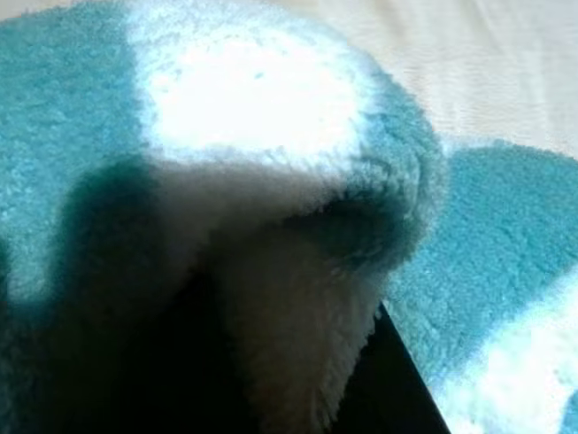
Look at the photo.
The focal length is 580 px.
In camera coordinates, the spot at pixel (419,1) has a depth of 6.1 inches.
The camera depth at the spot at pixel (464,127) is 5.9 inches.
The real-world distance between the spot at pixel (419,1) and the spot at pixel (495,99) is approximately 1.3 inches.
